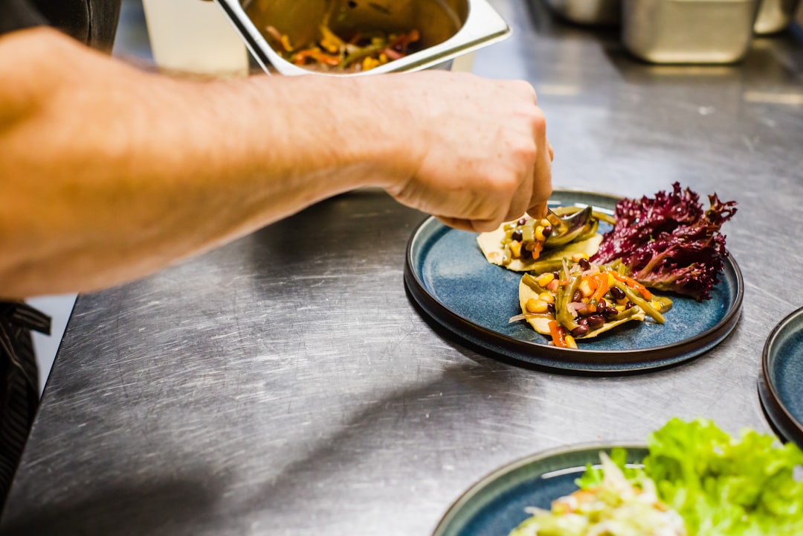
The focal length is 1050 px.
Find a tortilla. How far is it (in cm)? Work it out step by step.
Location: (546, 317)
Opposite edges: (519, 303), (642, 321)
Span in pixels = sqrt((642 - 519)^2 + (321 - 303)^2) = 124 px
Physical span: about 9.6 cm
Distance = focal length * physical span / span in pixels = 1050 * 9.6 / 124 = 81.3 cm
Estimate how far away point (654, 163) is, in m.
1.07
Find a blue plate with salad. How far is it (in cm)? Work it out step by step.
Location: (645, 260)
Opposite edges: (412, 296), (740, 275)
Span in pixels = sqrt((740 - 412)^2 + (296 - 275)^2) = 329 px
Physical span: about 26.5 cm
Distance = focal length * physical span / span in pixels = 1050 * 26.5 / 329 = 84.6 cm
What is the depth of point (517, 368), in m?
0.79
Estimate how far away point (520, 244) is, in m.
0.89
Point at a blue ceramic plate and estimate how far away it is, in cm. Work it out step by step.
Location: (496, 301)
Opposite edges: (404, 277), (723, 337)
Span in pixels = sqrt((723 - 404)^2 + (337 - 277)^2) = 325 px
Physical span: about 25.4 cm
Distance = focal length * physical span / span in pixels = 1050 * 25.4 / 325 = 82.1 cm
